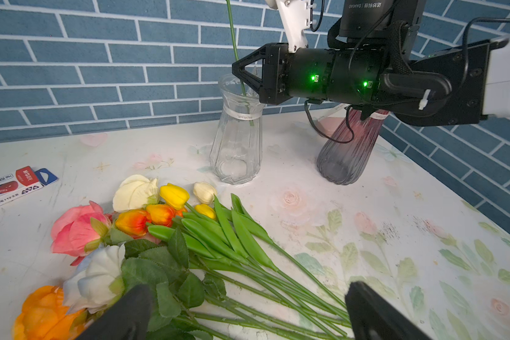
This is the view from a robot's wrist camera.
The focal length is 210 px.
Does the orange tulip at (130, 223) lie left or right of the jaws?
left
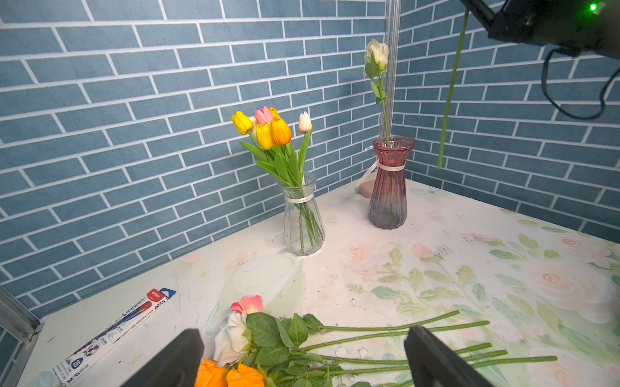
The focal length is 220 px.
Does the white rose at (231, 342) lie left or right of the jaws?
left
